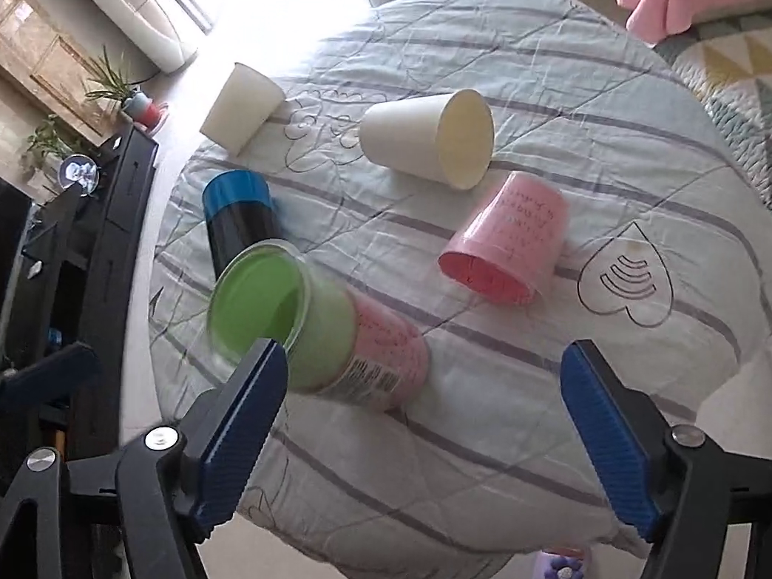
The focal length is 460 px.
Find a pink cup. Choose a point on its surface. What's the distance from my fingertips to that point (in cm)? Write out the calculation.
Where the fingertips would meet: pixel (425, 356), depth ≈ 12.9 cm
Pink cup: pixel (503, 241), depth ≈ 24.9 cm
Ahead = object depth - fingertip depth = 24.9 - 12.9 = 12.0 cm
Right of the fingertips ≈ 4.4 cm
Down from the fingertips ≈ -3.0 cm
Distance = √(ahead² + right² + down²) = √(12.0² + 4.4² + (-3.0)²) = 13.1 cm
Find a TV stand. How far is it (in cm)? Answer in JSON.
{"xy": [80, 241], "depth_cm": 143.4}
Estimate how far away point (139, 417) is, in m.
1.260
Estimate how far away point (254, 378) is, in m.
0.098
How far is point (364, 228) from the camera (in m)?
0.361
